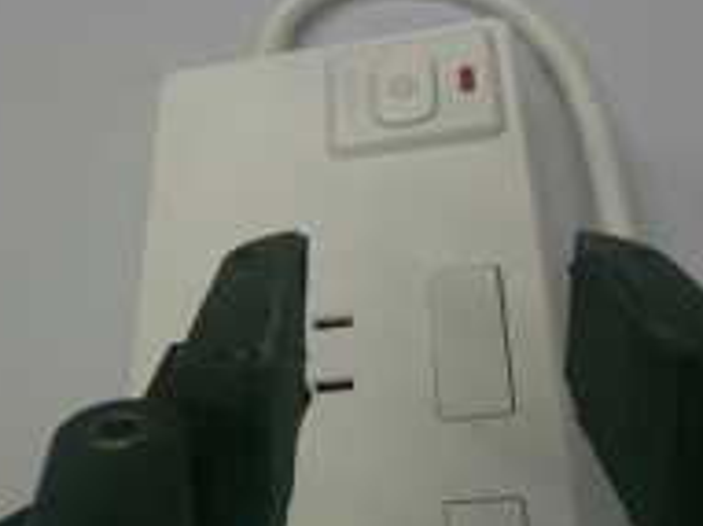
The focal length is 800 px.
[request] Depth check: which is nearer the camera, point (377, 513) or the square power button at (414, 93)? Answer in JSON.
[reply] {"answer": "point (377, 513)"}
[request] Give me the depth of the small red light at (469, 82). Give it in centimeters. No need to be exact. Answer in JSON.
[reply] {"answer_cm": 17}
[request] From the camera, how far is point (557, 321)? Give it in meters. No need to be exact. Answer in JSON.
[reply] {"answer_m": 0.15}
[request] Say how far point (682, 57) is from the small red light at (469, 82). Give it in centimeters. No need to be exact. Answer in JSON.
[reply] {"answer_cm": 6}
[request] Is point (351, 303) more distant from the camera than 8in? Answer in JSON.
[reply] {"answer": false}
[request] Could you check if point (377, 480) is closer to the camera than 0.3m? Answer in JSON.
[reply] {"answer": true}
